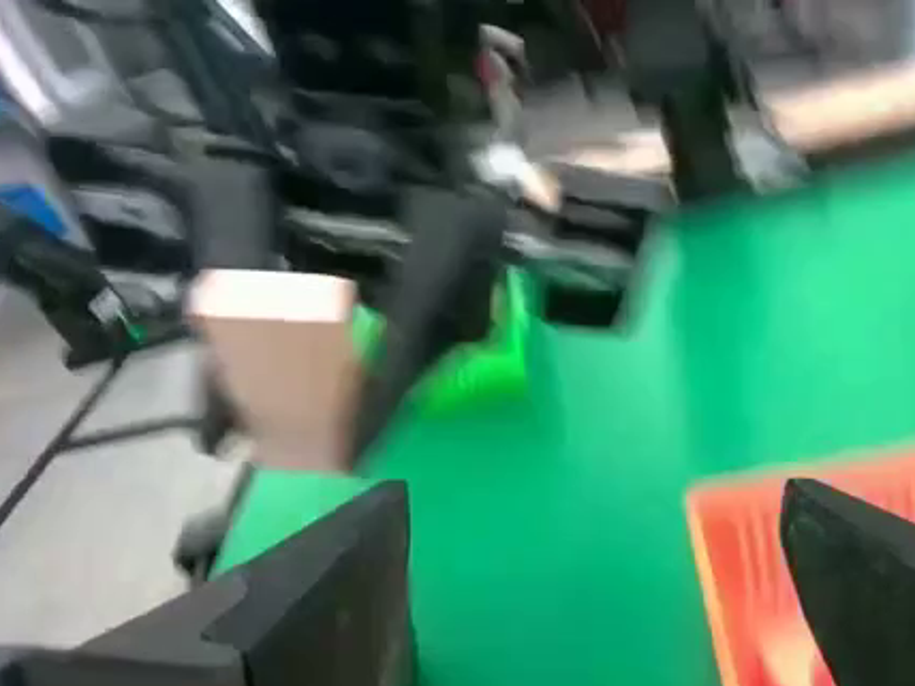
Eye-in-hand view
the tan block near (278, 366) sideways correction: 7 cm left
